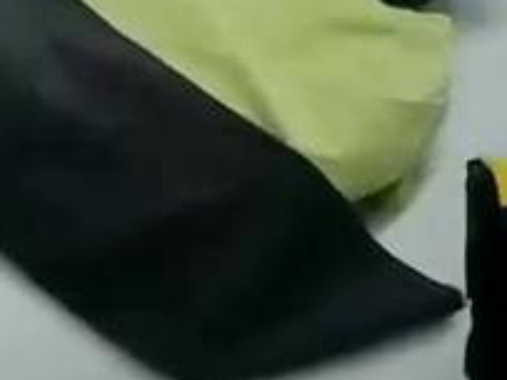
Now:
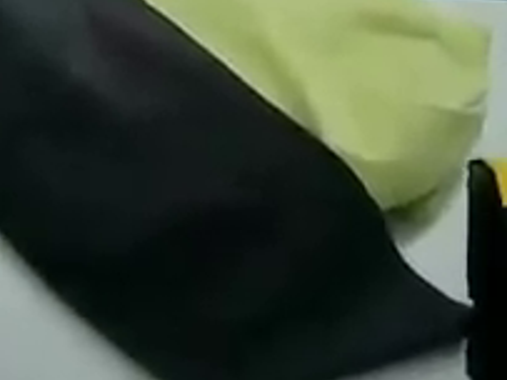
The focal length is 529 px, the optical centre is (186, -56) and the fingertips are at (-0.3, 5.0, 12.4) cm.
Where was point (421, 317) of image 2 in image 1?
[402, 300]
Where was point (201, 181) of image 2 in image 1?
[172, 186]
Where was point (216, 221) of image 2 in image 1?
[190, 221]
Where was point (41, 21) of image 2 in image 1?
[13, 52]
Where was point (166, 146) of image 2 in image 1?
[136, 156]
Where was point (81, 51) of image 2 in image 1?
[51, 76]
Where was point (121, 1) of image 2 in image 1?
[85, 27]
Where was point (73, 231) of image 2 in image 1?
[61, 237]
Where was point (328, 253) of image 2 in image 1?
[305, 246]
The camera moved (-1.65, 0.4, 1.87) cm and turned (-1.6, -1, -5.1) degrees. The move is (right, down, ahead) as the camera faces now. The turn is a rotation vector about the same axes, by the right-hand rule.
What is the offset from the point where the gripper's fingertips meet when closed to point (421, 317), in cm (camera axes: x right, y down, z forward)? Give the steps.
In image 1: (402, 300)
Lens distortion: too large to triangulate
Estimated depth ≈ 14.9 cm
Right of the camera ≈ 9.0 cm
Down from the camera ≈ 14.3 cm
From the fingertips = (right, down, depth) − fingertips = (9.0, 14.3, 14.9) − (-0.3, 5.0, 12.4) = (9.3, 9.3, 2.5) cm
Between the fingers? no
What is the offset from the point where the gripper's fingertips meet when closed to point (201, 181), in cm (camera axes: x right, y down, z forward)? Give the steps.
In image 1: (172, 186)
Lens distortion: too large to triangulate
Estimated depth ≈ 17.3 cm
Right of the camera ≈ 0.5 cm
Down from the camera ≈ 8.3 cm
From the fingertips = (right, down, depth) − fingertips = (0.5, 8.3, 17.3) − (-0.3, 5.0, 12.4) = (0.8, 3.3, 4.9) cm
Between the fingers? no
